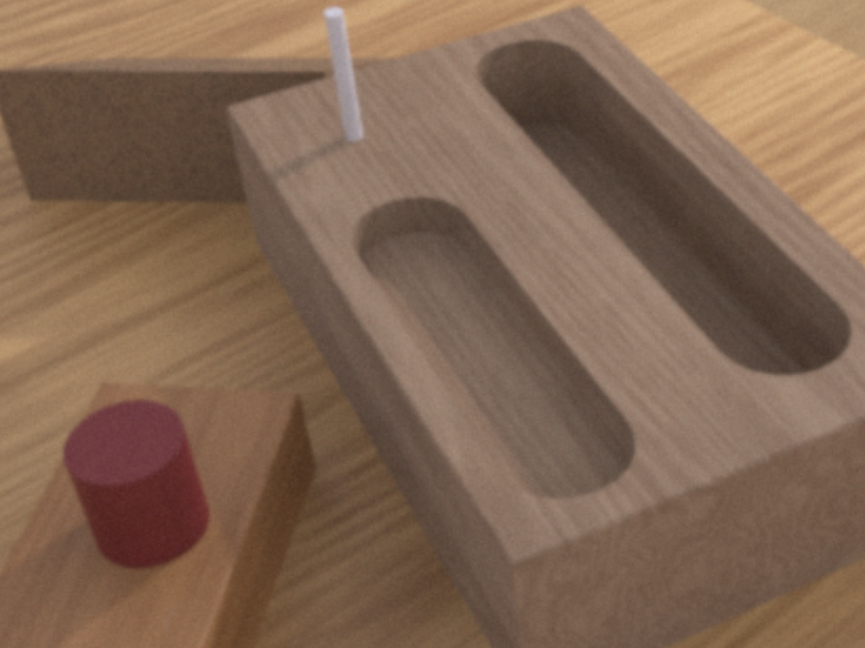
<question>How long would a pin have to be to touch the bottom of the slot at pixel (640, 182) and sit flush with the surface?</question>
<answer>2.7 centimeters</answer>
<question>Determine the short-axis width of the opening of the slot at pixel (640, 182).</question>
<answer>2.9 centimeters</answer>
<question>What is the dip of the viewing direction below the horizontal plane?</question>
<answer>40°</answer>
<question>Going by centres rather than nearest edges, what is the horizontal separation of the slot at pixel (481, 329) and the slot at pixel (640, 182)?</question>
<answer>6.2 centimeters</answer>
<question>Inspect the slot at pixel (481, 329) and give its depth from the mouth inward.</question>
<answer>1.0 centimeters</answer>
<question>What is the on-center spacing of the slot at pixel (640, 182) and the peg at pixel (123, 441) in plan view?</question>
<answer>13.2 centimeters</answer>
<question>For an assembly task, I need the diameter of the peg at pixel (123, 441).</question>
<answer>2.3 centimeters</answer>
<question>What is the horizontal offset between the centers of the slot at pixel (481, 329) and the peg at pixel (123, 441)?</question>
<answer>7.5 centimeters</answer>
